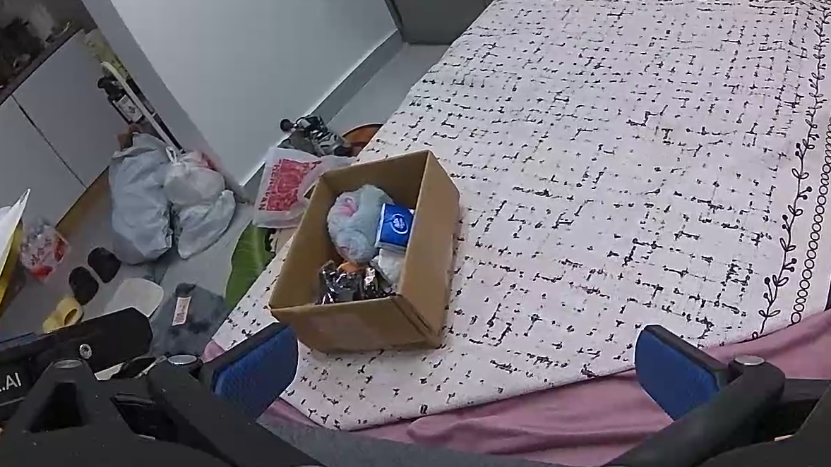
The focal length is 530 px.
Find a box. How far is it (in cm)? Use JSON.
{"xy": [407, 319], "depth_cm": 47.0}
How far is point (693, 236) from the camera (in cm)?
47.7
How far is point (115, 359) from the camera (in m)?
0.15
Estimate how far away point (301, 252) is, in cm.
56.6
